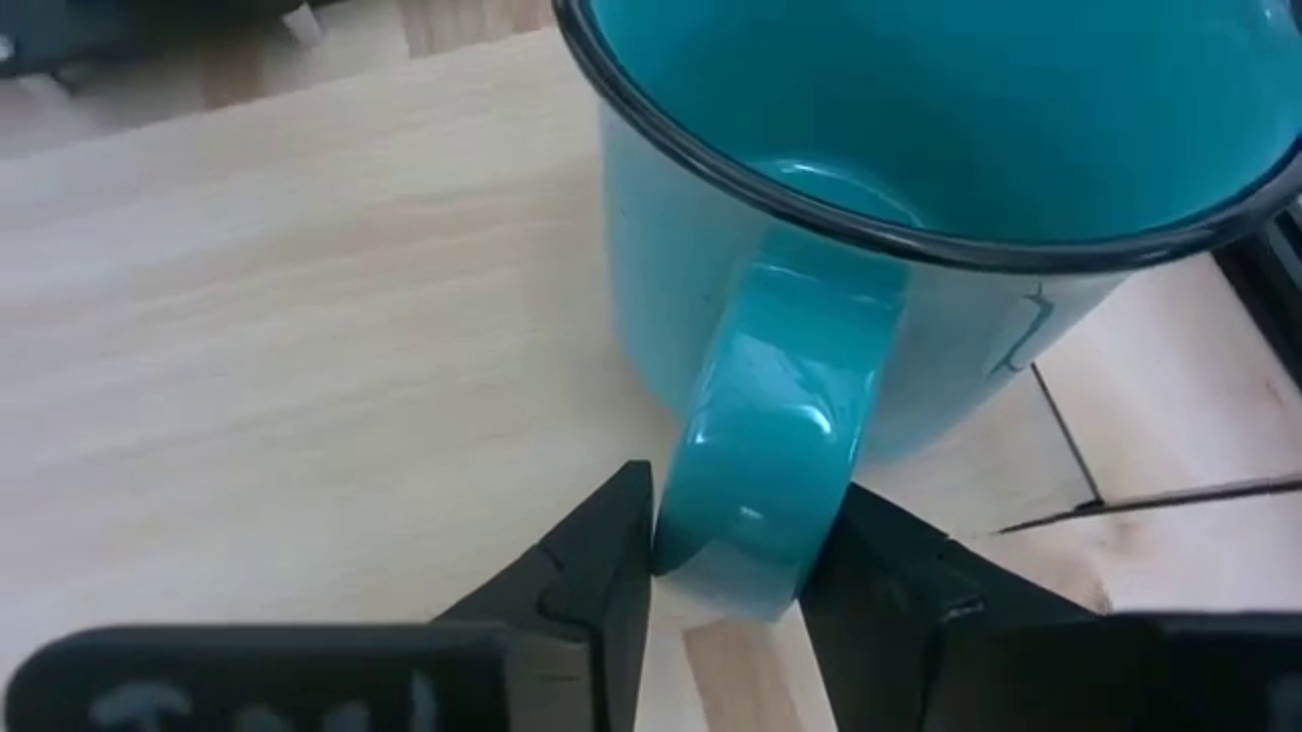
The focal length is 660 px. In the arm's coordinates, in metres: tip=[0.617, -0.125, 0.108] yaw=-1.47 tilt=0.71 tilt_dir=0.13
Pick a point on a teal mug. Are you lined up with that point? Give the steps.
Teal mug: pixel (906, 165)
Spot straight below the gripper: (717, 482)
Offset right in the image: about 0.053 m
Offset up in the image: about 0.087 m
Image right, in the arm's axes = (cos(yaw), sin(yaw)) = (cos(-1.47), sin(-1.47)) = (0.101, -0.995)
Image up, in the arm's axes = (-sin(yaw), cos(yaw)) = (0.995, 0.101)
Move = offset right * image right + offset up * image up = 0.053 * (0.101, -0.995) + 0.087 * (0.995, 0.101) = (0.092, -0.044) m
Goal = tip + move = (0.617, -0.125) + (0.092, -0.044) = (0.709, -0.169) m
Distance to move = sqrt(0.092^2 + (-0.044)^2) = 0.102 m
Lined up (within 0.02 m)? 0.102 >= 0.02, so no
